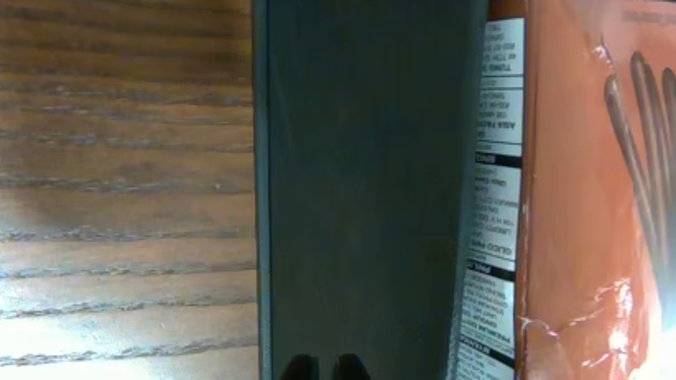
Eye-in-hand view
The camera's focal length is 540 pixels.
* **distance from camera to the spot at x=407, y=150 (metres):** 0.09
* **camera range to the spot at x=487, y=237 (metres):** 0.08
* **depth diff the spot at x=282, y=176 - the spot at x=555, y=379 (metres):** 0.05
